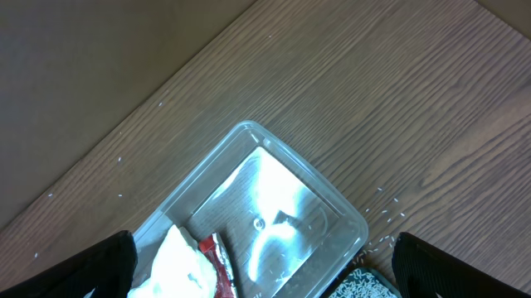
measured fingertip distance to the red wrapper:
29 cm
